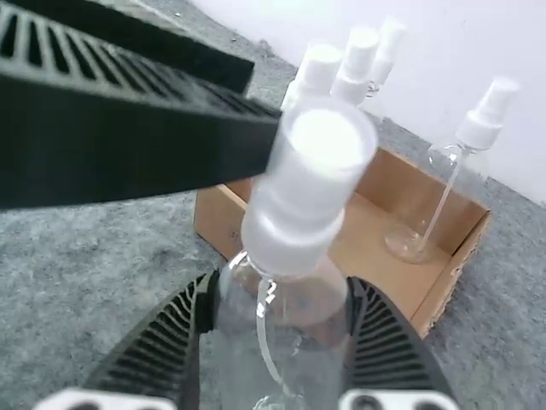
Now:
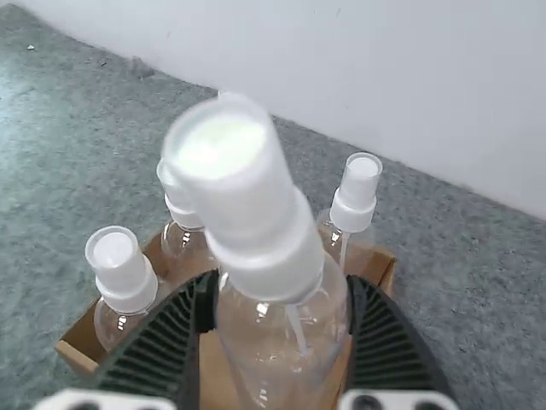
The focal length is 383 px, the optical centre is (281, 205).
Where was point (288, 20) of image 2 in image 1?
[414, 24]
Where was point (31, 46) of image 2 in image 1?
[178, 13]
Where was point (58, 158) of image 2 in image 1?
hidden
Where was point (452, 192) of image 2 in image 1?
[532, 207]
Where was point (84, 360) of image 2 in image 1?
[226, 187]
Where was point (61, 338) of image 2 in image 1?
hidden
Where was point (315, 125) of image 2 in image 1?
[409, 125]
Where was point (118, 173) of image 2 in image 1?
hidden
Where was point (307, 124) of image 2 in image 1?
[402, 123]
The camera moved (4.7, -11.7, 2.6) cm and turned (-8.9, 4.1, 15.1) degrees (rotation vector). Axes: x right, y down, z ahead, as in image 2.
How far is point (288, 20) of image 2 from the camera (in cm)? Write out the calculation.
Match in image 1: (414, 24)
Lens distortion: small
With the camera's turn undone = (414, 24) rotated by (8.9, -4.1, -15.1) degrees = (332, -79)
Parallax in y = -79 - 20 = -99 px
Pixels from centre = -79 - 205 = -284 px
Depth = (focal length * move down - pixels from centre * move ahead) / parallax = (383 * (-11.7) - (-284) * 2.6) / (-99) = (-4481.1 - (-738.4)) / (-99) = -3742.7 / (-99) = 37.8 cm
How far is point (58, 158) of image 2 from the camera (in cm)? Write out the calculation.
Match in image 1: hidden, so can't triangulate
Estimated depth ≈ 38.2 cm
